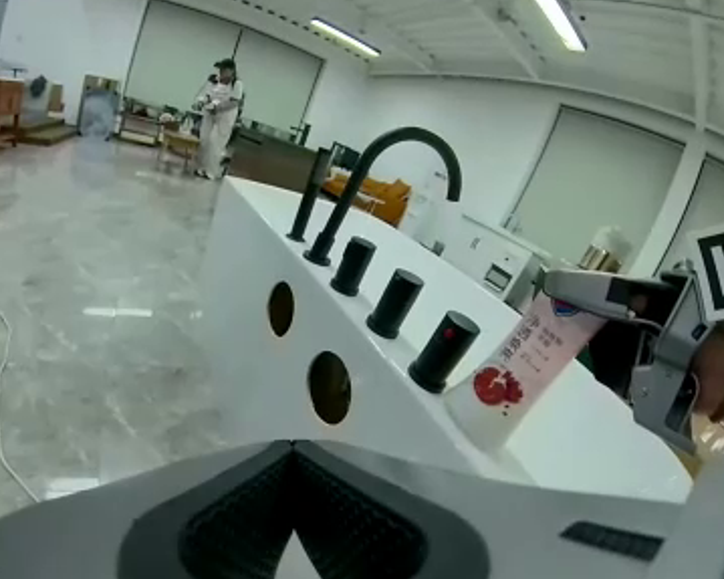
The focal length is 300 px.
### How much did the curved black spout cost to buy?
Can't tell from the photo

### How far does the spot at (529, 364) sit from point (25, 418) in m?
1.0 m

### How far into the scene is point (458, 111), counting from the camera in m?
4.3 m

### Say the depth of the spot at (529, 364). Give it in m.
0.3 m

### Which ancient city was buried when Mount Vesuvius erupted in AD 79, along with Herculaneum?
Pompeii

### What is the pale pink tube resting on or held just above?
The rim of the white tub

### Say the depth of point (25, 418). Give it in m.
0.4 m

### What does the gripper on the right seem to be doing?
Picking up or placing a pink tube

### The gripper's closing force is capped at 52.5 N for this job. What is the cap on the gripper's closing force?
52.5 N

